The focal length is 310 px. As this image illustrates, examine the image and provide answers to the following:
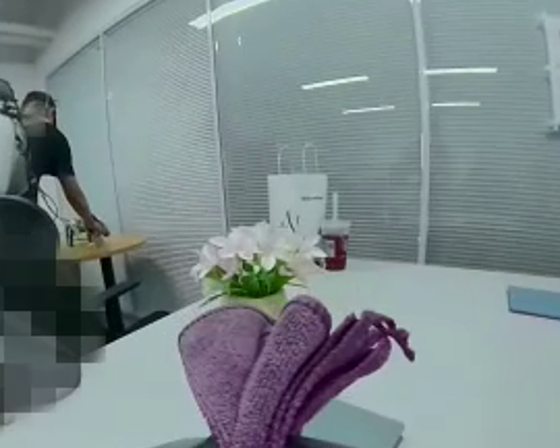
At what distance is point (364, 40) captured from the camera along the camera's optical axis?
1.443m

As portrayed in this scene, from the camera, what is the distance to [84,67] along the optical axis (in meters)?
2.526

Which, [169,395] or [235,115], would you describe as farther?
[235,115]

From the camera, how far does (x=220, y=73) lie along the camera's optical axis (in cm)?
184.6

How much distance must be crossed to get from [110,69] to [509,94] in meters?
2.683

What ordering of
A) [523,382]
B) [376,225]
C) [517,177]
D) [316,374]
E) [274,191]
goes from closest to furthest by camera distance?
[316,374] < [523,382] < [274,191] < [517,177] < [376,225]

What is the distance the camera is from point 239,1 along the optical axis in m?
1.731

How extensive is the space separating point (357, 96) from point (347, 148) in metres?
0.252

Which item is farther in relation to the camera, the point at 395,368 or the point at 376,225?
the point at 376,225

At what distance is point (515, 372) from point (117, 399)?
21.37 inches

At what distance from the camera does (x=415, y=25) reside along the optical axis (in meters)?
1.322

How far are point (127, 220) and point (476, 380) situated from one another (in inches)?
101.18

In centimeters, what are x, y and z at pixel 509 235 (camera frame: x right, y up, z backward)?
(98.5, -1.1, -121.8)

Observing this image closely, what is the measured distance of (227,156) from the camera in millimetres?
1886

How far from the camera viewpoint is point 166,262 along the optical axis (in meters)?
2.237

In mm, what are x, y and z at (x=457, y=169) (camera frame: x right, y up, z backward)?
(767, 259, -1309)

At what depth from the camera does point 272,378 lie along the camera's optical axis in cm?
9.4

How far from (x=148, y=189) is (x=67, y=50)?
192.2 centimetres

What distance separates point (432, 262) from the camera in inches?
54.80

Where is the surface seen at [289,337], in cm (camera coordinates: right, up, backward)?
(0.4, -3.9, -10.3)

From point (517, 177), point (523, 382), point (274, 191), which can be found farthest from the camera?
point (517, 177)

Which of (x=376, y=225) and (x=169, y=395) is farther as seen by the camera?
(x=376, y=225)

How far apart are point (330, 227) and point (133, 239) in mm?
1571
